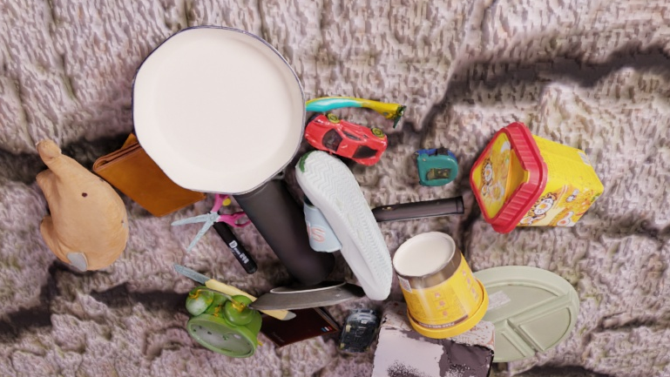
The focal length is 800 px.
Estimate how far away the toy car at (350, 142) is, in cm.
101.8
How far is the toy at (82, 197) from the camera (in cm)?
108.4
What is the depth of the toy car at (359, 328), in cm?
129.8
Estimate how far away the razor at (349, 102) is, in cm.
98.3
